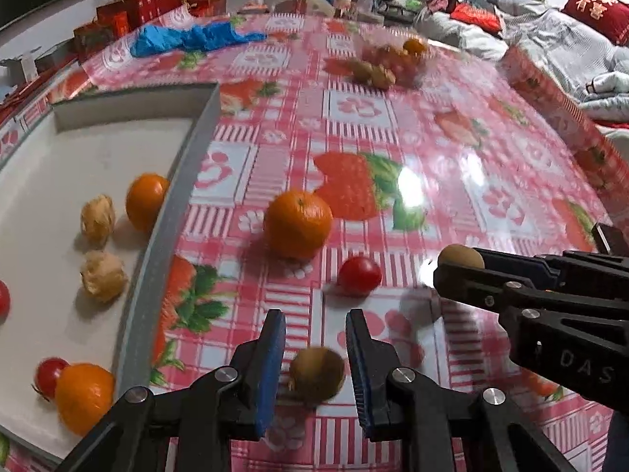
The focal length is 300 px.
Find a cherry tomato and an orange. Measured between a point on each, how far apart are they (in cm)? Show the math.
Cherry tomato: pixel (359, 276), depth ≈ 15.6 cm
Orange: pixel (297, 221), depth ≈ 15.5 cm
Gap across the image ≈ 4.3 cm
Depth gap = 15.6 - 15.5 = 0.1 cm
Distance = √(gap across the image² + depth gap²) = √(4.3² + 0.1²) = 4.3 cm
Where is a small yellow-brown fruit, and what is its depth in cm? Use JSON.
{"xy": [103, 278], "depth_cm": 12.5}
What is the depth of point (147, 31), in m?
0.350
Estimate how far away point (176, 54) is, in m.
0.366
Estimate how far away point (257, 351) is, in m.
0.089
